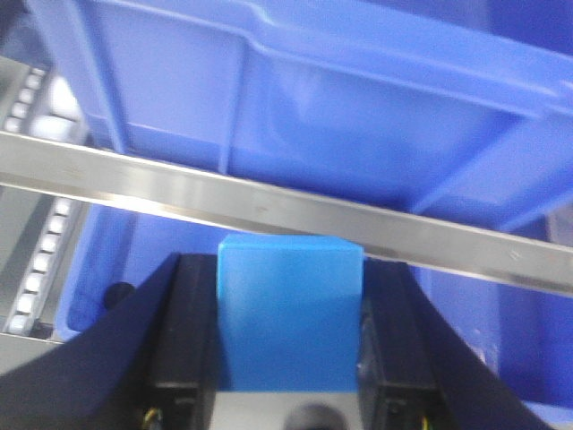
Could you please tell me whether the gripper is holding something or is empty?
The gripper is holding an object between its jaws.
Looking at this photo, is the blue block near (x=288, y=313) farther from the camera than the surface at (x=174, y=245)? (yes/no)
No
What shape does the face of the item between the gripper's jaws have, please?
It looks roughly square.
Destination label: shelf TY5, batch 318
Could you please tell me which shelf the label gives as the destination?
Shelf TY5
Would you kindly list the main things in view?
Blue bins, a metal rail, rows of small rollers, a light blue block and dark gripper jaws.
